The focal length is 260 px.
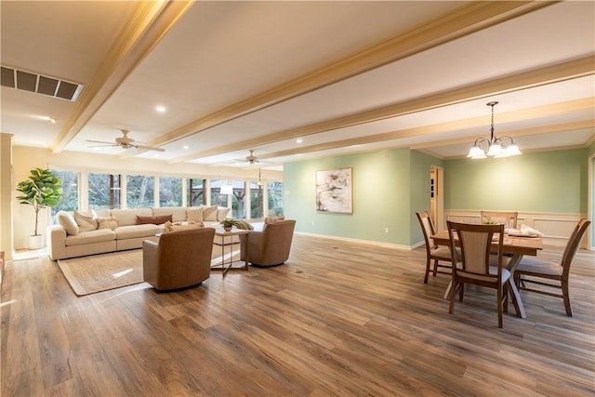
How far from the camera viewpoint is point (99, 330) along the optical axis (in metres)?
2.43

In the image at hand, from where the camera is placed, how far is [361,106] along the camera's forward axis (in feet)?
11.6

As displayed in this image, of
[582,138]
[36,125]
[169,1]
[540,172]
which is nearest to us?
[169,1]

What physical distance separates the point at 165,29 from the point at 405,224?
18.5 ft

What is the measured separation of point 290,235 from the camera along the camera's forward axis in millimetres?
4793

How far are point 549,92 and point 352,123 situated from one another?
229 cm

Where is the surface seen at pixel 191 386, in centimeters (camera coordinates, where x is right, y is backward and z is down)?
(-71, -174, 126)

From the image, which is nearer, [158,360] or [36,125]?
[158,360]

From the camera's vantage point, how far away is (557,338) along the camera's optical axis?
7.52ft

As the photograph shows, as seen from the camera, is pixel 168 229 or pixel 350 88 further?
pixel 168 229

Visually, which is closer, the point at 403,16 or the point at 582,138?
the point at 403,16

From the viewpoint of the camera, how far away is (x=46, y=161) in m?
6.49

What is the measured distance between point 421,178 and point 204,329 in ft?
19.1

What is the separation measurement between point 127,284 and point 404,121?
4.78 meters

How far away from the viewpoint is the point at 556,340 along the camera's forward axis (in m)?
2.26

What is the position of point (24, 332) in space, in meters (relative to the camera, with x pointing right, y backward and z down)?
(-2.50, -2.38, 1.23)

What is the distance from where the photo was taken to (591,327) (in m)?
2.47

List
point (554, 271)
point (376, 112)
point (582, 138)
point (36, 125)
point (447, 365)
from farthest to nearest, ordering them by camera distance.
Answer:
1. point (582, 138)
2. point (36, 125)
3. point (376, 112)
4. point (554, 271)
5. point (447, 365)

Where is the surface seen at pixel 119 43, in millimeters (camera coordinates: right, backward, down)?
(-1474, -2156, -1286)

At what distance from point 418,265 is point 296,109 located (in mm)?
3410

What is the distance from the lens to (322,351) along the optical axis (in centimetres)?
213

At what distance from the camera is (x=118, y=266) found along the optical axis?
455cm

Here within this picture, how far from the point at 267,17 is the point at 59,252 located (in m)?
5.79
